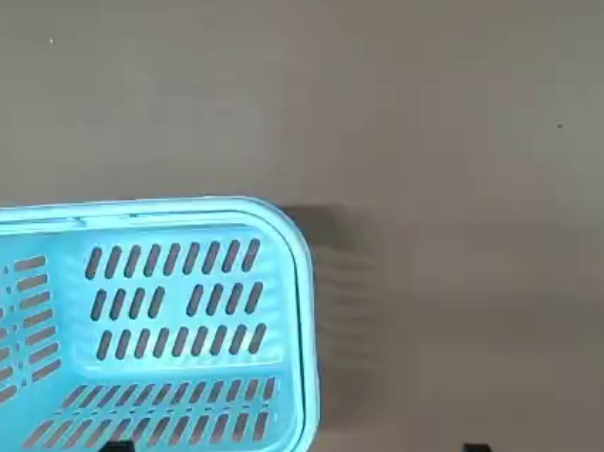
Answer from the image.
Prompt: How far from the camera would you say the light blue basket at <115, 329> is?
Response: 0.623m

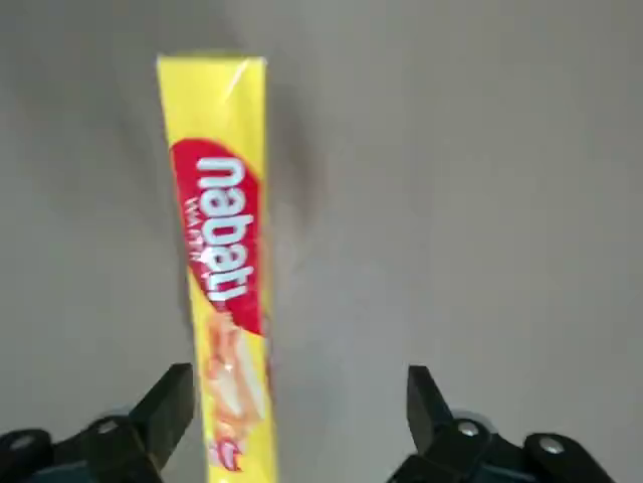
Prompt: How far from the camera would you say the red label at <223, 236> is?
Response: 0.157m

